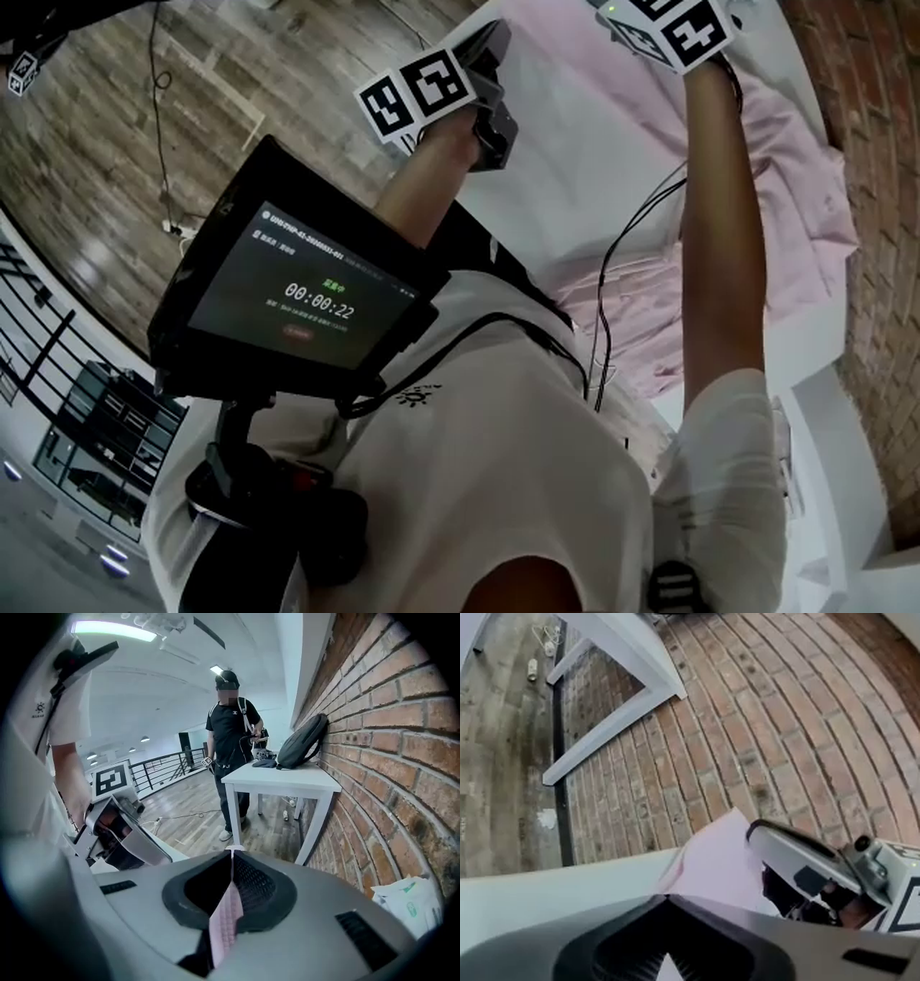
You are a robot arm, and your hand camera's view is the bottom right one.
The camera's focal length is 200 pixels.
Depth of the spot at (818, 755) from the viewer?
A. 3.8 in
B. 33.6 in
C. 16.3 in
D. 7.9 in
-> C
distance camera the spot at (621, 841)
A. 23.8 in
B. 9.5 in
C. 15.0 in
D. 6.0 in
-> A
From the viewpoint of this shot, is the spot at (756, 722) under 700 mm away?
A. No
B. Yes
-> B
